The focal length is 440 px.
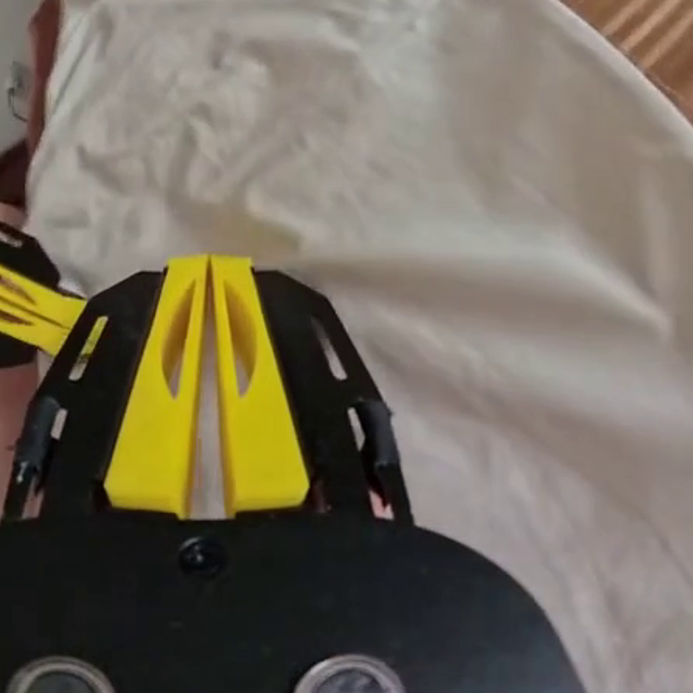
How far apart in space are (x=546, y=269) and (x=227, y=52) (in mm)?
374

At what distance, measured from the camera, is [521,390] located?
0.906 feet

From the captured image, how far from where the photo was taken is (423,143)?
0.309 meters

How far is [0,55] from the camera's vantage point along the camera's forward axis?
1.321m

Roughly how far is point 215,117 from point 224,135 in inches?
1.17

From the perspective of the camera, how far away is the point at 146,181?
38.8cm

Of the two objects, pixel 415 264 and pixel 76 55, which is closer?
pixel 415 264

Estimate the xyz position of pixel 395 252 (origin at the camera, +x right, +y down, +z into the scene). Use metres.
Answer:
(0.035, -0.062, 0.303)

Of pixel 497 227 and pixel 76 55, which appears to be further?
pixel 76 55

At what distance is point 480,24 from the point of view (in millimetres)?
308

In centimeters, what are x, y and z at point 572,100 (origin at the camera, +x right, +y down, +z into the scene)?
(17.8, -15.8, 27.6)

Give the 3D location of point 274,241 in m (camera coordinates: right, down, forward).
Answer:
(-0.055, -0.081, 0.334)

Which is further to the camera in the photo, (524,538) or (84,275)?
(84,275)

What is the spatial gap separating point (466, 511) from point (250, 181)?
29.9 centimetres

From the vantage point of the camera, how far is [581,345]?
266 mm

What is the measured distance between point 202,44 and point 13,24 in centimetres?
193.6

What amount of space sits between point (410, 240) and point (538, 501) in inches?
7.34

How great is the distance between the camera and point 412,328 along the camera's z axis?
30.0 cm

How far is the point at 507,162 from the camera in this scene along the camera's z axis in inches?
11.20

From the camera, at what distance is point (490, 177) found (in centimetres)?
28.6

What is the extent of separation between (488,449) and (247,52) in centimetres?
41.4
